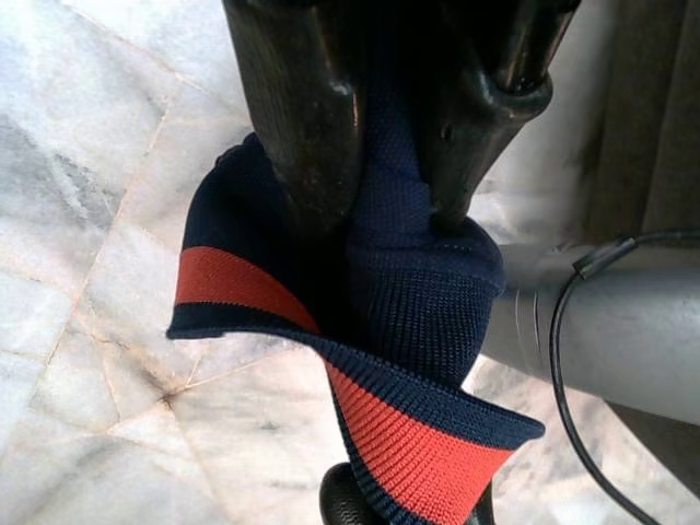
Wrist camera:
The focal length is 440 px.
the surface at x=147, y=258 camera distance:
75.7 centimetres
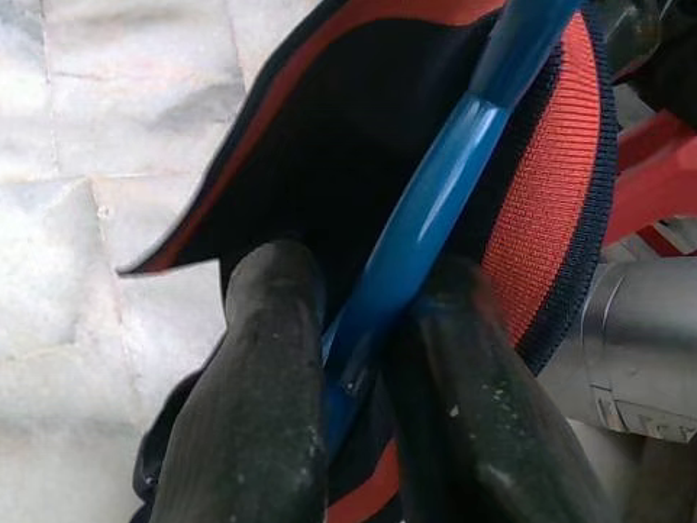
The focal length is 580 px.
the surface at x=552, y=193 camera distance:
9.3 centimetres
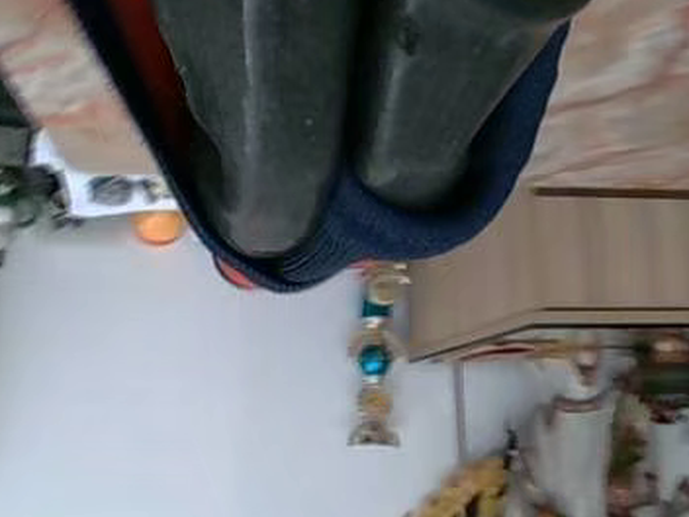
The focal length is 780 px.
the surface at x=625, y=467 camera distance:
132.6 centimetres
